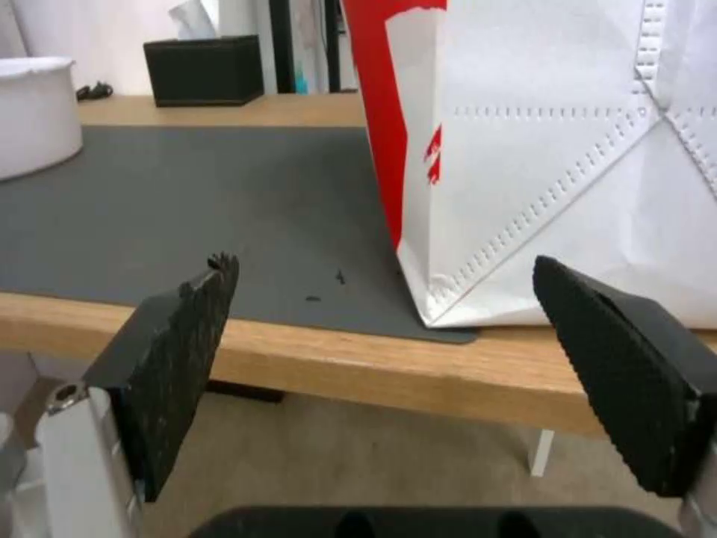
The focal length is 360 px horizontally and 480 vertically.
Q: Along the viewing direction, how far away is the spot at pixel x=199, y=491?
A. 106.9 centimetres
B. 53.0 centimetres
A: A. 106.9 centimetres
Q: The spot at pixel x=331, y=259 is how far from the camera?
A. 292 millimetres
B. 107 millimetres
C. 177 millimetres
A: A. 292 millimetres
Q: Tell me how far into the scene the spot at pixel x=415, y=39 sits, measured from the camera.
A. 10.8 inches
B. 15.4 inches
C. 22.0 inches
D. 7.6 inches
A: D. 7.6 inches
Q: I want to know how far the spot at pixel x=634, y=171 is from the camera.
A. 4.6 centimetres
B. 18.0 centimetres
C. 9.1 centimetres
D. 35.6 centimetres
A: B. 18.0 centimetres
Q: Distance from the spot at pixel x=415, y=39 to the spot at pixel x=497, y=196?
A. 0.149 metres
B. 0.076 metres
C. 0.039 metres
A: B. 0.076 metres
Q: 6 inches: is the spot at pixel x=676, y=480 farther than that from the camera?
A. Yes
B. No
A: B. No
